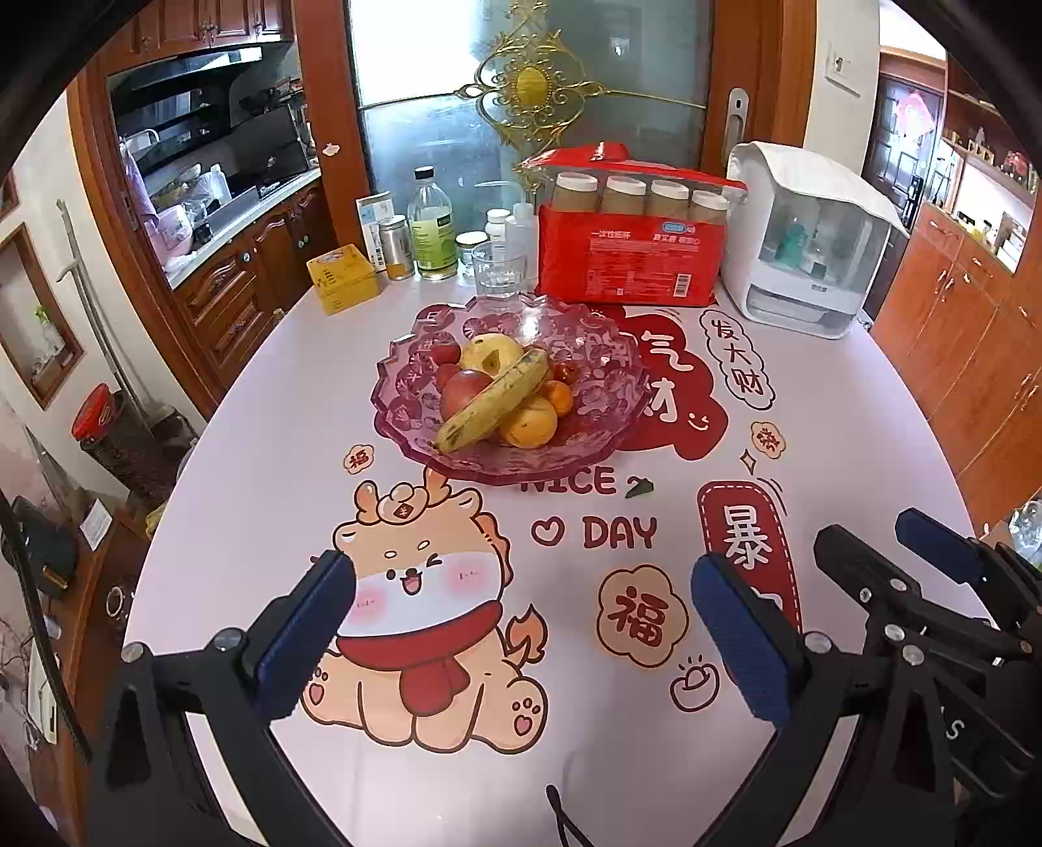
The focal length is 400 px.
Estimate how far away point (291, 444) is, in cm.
42.7
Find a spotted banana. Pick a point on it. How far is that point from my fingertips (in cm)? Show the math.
Where the fingertips would meet: at (517, 545), depth ≈ 13.1 cm
Spotted banana: at (499, 408), depth ≈ 34.1 cm
Ahead = object depth - fingertip depth = 34.1 - 13.1 = 21.0 cm
Right of the fingertips ≈ -1.6 cm
Down from the fingertips ≈ -6.3 cm
Straight-line distance = √(ahead² + right² + down²) = √(21.0² + (-1.6)² + (-6.3)²) = 22.0 cm
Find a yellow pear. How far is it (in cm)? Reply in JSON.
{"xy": [489, 352], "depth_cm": 41.9}
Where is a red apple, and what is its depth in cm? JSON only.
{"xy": [466, 391], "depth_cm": 37.3}
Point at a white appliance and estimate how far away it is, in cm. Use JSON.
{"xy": [808, 242], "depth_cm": 44.7}
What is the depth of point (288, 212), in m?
1.416
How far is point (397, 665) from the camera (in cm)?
28.0
